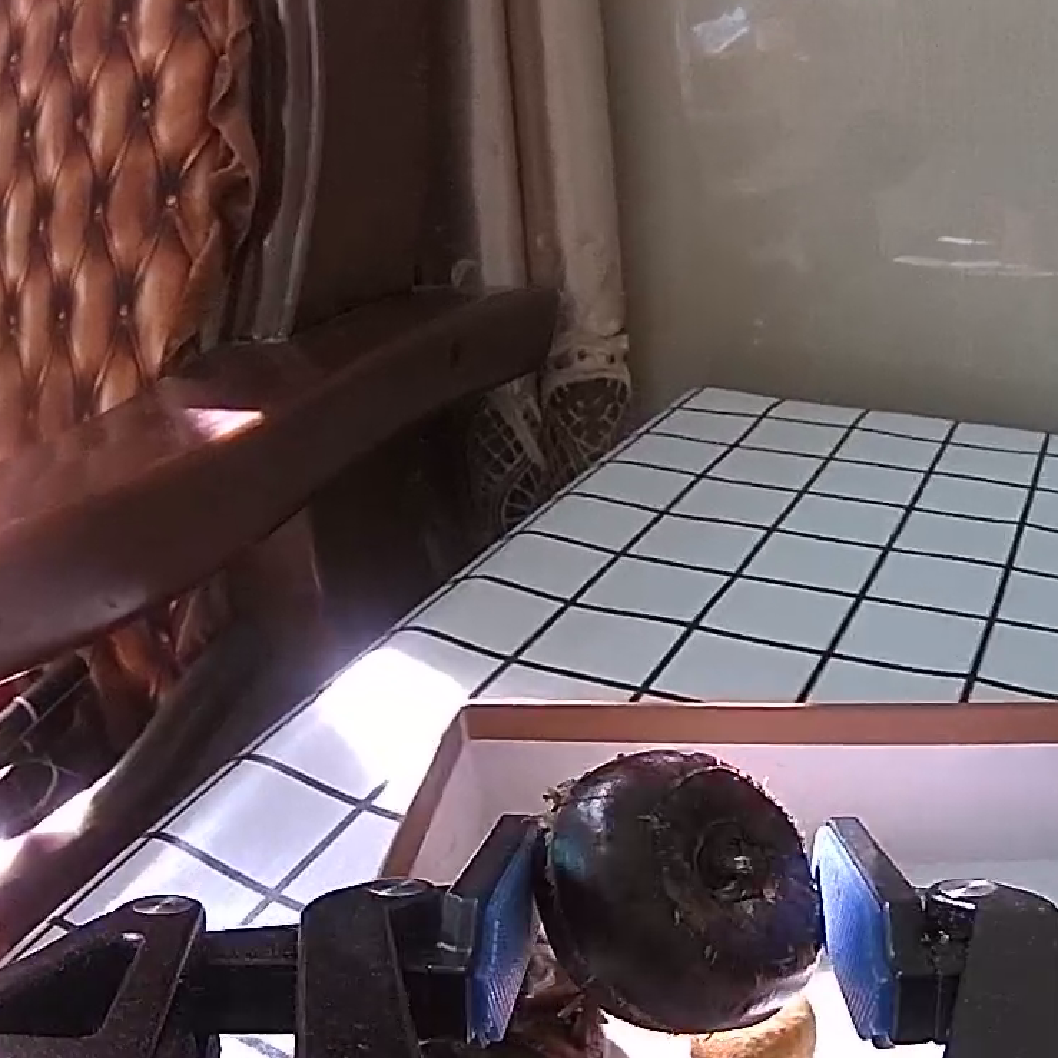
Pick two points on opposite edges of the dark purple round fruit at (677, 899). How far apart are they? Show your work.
Real span ≈ 3.8 cm
Edges: (636, 754), (715, 1029)
Span in pixels = √((715 − 636)² + (1029 − 754)²) = 286 px
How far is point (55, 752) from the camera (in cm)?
46.5
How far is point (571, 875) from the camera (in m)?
0.13
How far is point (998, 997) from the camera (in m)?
0.08
